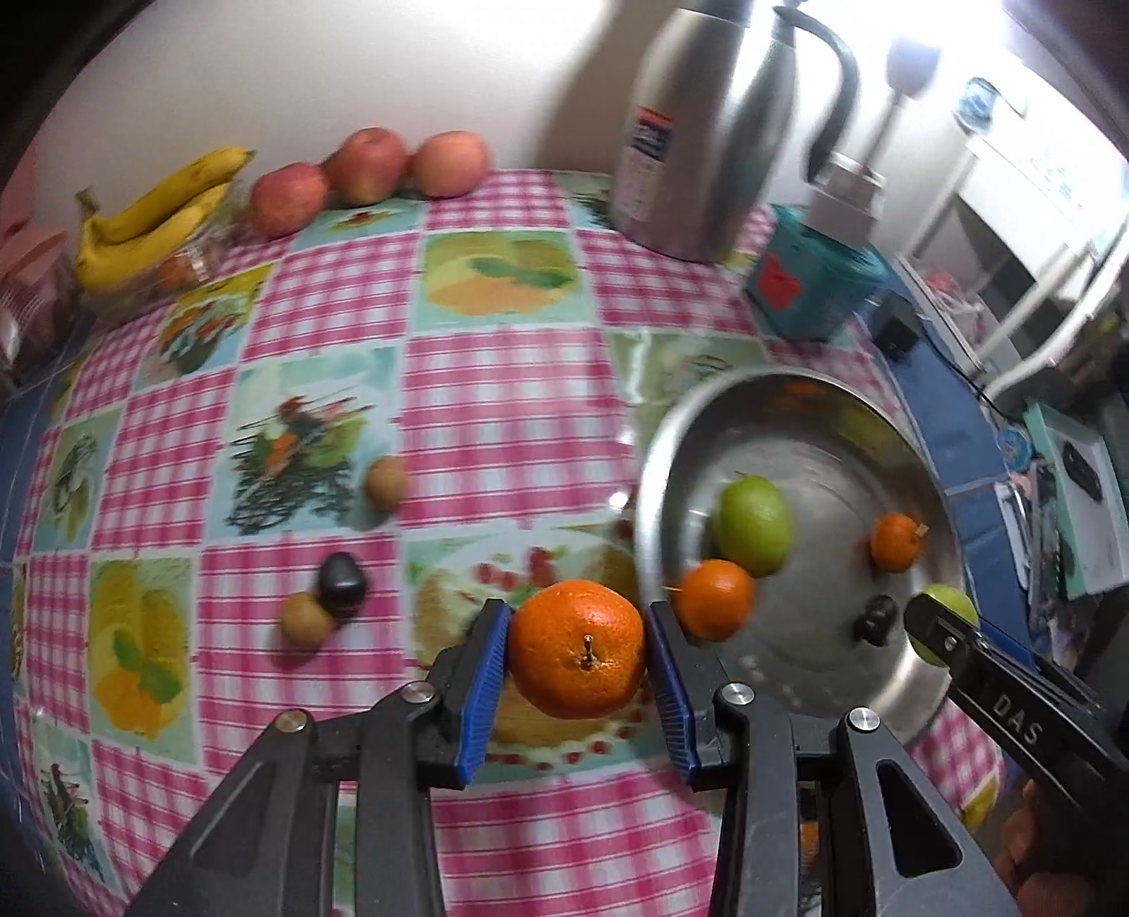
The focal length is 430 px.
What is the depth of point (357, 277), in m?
0.250
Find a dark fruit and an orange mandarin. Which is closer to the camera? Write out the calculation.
Dark fruit: pixel (876, 619), depth: about 18.4 cm
Orange mandarin: pixel (577, 647), depth: about 9.4 cm
Comparison: 9.4 < 18.4
Closer: orange mandarin
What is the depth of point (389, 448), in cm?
20.5
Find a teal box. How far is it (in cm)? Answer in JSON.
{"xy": [812, 283], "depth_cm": 23.4}
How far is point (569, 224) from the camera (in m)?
0.305
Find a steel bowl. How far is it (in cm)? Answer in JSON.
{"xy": [840, 396], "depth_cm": 22.9}
